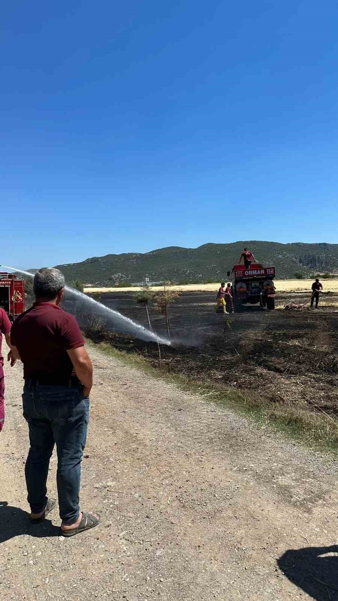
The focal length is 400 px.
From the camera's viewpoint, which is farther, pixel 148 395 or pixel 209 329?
pixel 209 329

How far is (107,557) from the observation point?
288 cm

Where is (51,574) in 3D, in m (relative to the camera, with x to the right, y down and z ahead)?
(-0.79, 1.84, 2.71)

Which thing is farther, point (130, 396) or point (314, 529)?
point (130, 396)

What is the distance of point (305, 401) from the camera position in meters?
7.00

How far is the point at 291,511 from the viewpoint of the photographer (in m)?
3.48

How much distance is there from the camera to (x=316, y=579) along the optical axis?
106 inches

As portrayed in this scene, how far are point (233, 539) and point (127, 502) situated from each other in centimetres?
102

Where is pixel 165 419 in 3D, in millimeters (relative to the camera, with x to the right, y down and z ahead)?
(-58, 1754, 5969)

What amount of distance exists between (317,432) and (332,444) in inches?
14.7

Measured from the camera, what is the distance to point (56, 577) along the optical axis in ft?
8.80

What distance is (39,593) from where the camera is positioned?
2559 millimetres

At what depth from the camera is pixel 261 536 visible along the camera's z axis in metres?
3.12

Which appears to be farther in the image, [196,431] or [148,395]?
[148,395]

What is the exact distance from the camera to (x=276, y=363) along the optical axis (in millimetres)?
10141

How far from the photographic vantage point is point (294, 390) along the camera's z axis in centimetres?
771

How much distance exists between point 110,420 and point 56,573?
3.19 m

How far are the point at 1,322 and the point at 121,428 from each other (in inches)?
97.0

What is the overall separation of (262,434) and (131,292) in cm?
5928

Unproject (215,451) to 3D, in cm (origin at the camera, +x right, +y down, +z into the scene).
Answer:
(54, 178, 476)

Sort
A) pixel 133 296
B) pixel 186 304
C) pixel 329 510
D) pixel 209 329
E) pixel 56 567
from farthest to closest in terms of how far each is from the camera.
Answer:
1. pixel 186 304
2. pixel 133 296
3. pixel 209 329
4. pixel 329 510
5. pixel 56 567

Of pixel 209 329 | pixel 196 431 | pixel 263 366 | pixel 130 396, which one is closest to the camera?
pixel 196 431

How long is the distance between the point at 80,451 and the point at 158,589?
107cm
